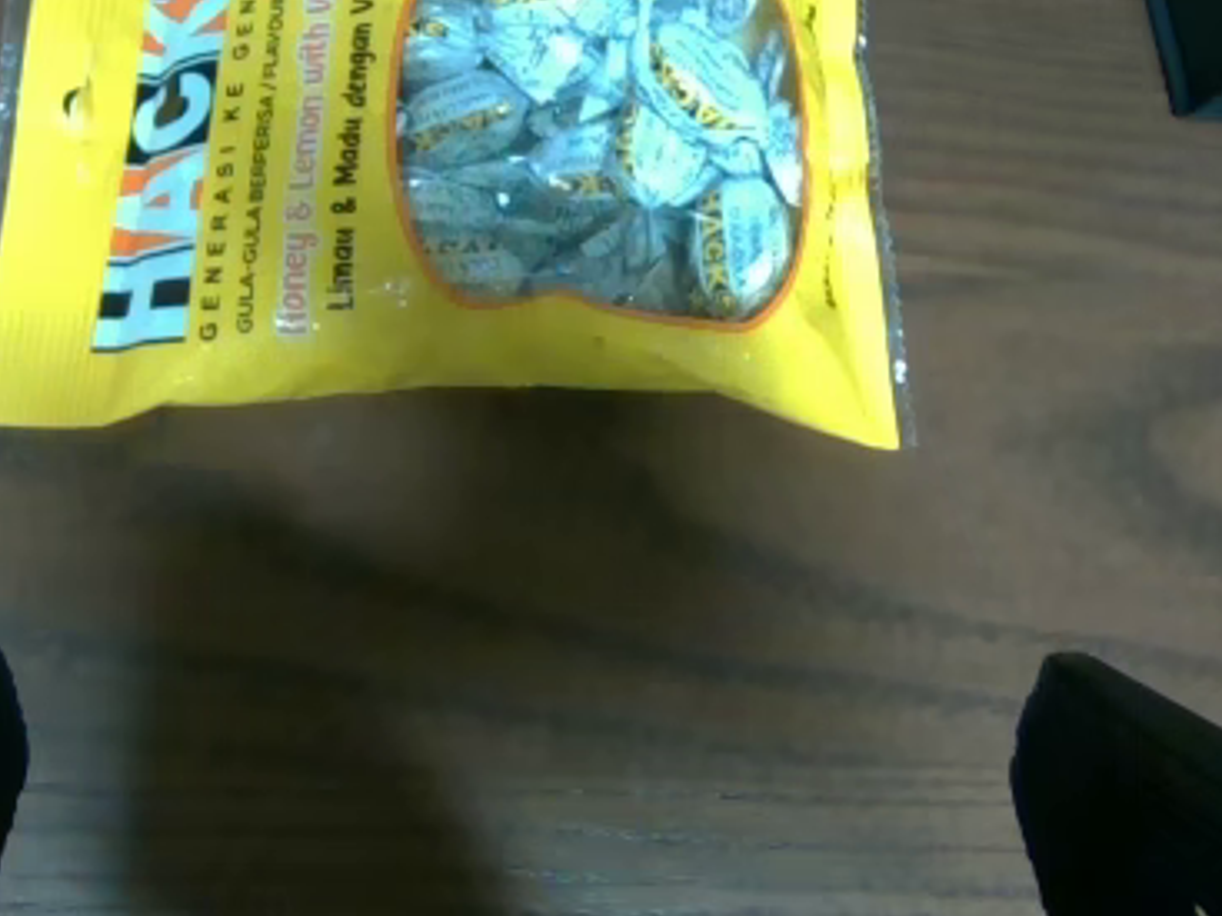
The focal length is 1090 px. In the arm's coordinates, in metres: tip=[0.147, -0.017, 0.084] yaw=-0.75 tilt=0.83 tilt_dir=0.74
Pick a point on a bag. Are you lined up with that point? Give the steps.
Bag: pixel (411, 151)
Where the gripper would land if lowered vertically: (450, 724)
Offset right in the picture: about -0.011 m
Offset up in the picture: about 0.092 m
Picture right, in the arm's axes = (cos(yaw), sin(yaw)) = (cos(-0.75), sin(-0.75)) = (0.732, -0.682)
Picture up, in the arm's axes = (-sin(yaw), cos(yaw)) = (0.682, 0.732)
Move = offset right * picture right + offset up * picture up = -0.011 * (0.732, -0.682) + 0.092 * (0.682, 0.732) = (0.055, 0.075) m
New position = tip + move = (0.147, -0.017) + (0.055, 0.075) = (0.202, 0.058) m
Distance to move = sqrt(0.055^2 + 0.075^2) = 0.093 m
Lined up (within 0.02 m)? 0.093 >= 0.02, so no
